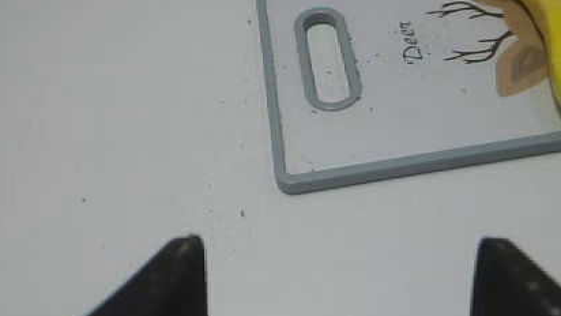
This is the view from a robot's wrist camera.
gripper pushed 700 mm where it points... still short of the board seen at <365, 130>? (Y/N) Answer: N.
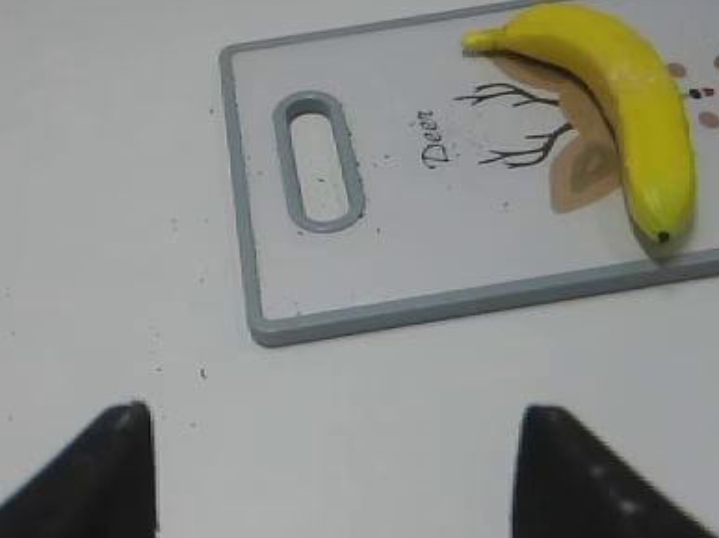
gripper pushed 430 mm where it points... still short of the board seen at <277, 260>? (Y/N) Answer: N.
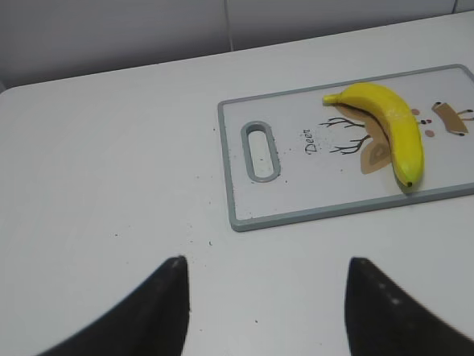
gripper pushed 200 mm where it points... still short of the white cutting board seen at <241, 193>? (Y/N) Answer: Y.
